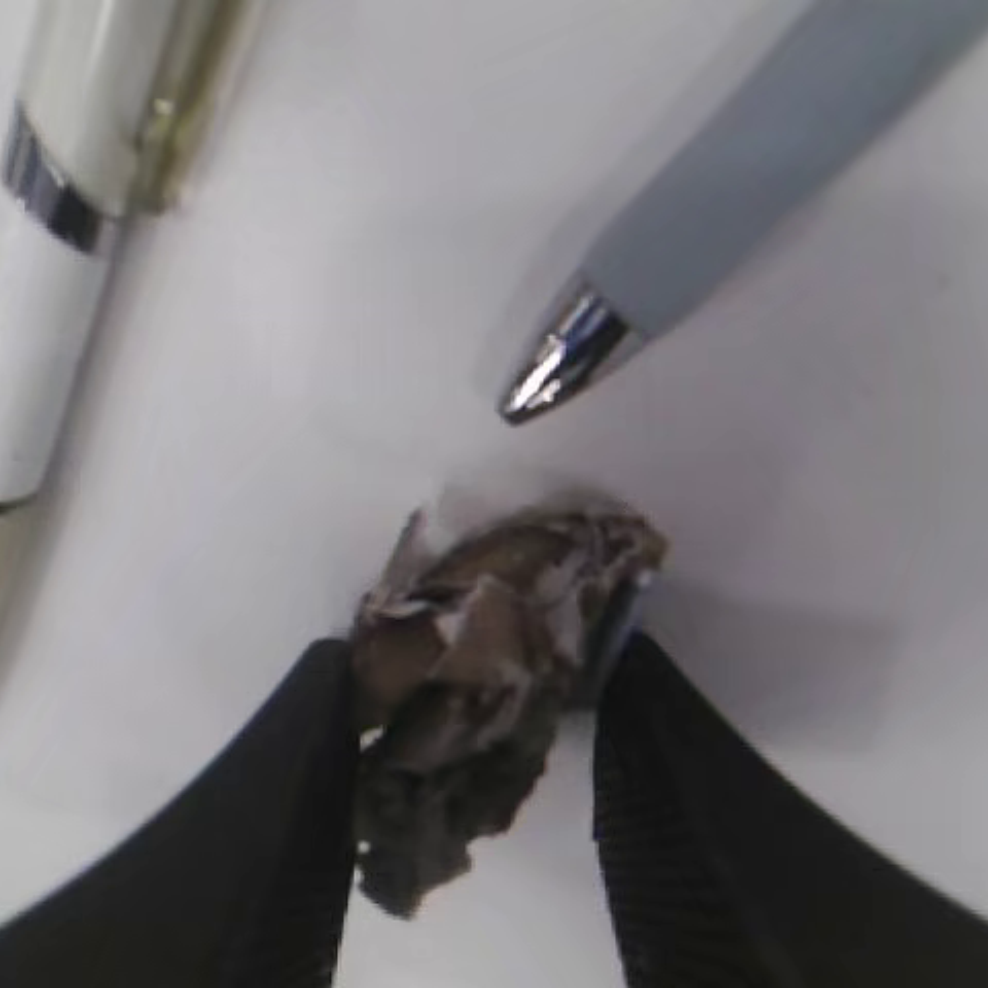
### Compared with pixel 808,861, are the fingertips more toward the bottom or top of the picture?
The fingertips are nearer the top of the picture than pixel 808,861.

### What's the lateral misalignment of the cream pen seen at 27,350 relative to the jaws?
Looks like 4.3 cm left.

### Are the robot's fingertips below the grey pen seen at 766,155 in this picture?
Yes.

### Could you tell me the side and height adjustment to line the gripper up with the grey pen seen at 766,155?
That's 2.4 cm right and 6.1 cm up.

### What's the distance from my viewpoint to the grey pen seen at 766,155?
8.3 cm from the camera.

